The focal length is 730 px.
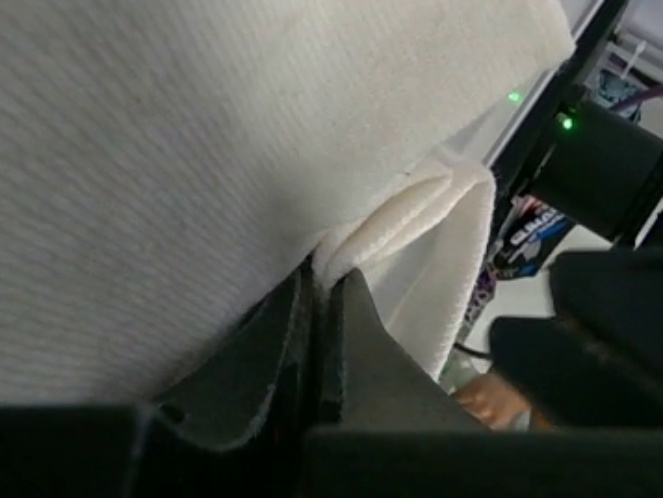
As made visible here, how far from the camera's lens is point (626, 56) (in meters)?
0.677

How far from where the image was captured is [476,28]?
12.2cm

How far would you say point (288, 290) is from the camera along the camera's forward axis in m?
0.125

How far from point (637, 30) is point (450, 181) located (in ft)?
2.043

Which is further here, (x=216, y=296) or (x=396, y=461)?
(x=216, y=296)

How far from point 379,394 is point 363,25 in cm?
5.7

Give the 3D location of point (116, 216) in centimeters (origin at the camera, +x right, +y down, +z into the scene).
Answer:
(-2.5, -0.4, 8.7)

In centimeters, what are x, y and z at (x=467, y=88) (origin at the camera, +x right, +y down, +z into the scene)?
(2.5, -2.9, 13.0)

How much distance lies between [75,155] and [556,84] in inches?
13.32

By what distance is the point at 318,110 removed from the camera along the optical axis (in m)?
0.114

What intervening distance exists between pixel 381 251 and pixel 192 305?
0.051 meters

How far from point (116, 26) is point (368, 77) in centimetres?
5.4

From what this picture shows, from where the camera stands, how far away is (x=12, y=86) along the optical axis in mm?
66

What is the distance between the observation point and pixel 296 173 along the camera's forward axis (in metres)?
0.120

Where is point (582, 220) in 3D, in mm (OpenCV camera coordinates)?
(136, -16, 388)

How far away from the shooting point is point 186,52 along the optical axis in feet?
0.271

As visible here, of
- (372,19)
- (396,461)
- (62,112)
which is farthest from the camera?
(372,19)

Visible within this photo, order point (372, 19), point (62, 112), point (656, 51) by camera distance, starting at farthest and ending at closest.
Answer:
point (656, 51), point (372, 19), point (62, 112)

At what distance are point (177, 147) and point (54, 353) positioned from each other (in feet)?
0.095

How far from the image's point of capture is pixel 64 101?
0.072 metres

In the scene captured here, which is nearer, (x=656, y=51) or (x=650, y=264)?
(x=650, y=264)

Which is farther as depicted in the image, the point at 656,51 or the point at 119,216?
the point at 656,51

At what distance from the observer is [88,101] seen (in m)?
0.074
